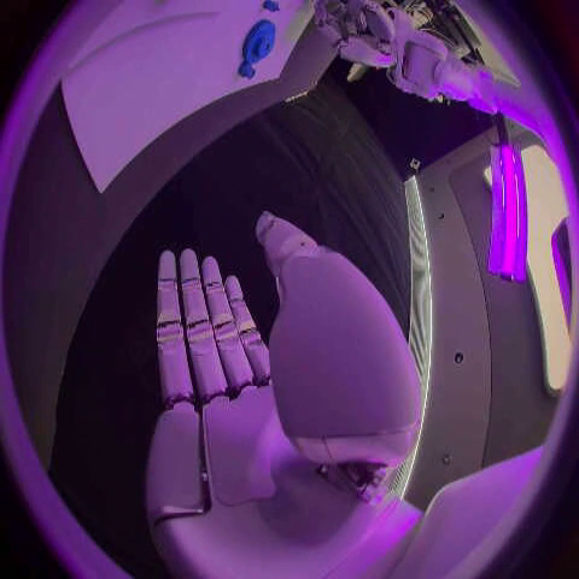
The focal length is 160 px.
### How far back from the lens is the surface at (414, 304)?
1.50 m.

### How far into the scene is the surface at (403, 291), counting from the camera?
1.43 m.

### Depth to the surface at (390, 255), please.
1.33 m.

